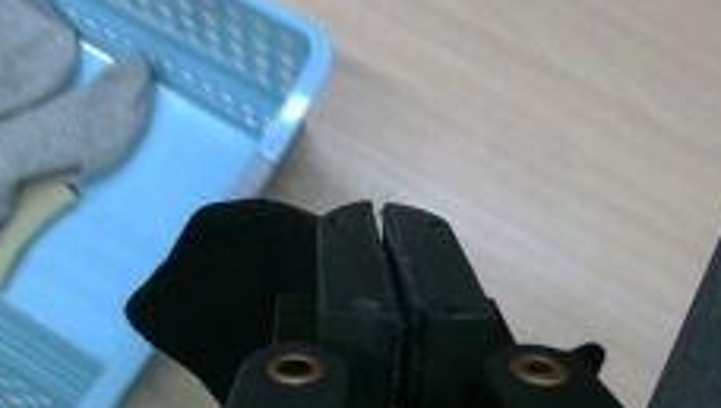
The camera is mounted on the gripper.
The distance separating the surface at [197, 175] and the surface at [510, 61] is roughly 19.2 centimetres.
The estimated depth of the surface at [618, 128] from the camera is 40.0 centimetres.
The depth of the surface at [570, 115] is 40.0 centimetres.
The camera sees the surface at [121, 207] at a depth of 35.9 centimetres.
Measured from the camera, the surface at [564, 226] is 37.9 centimetres away.
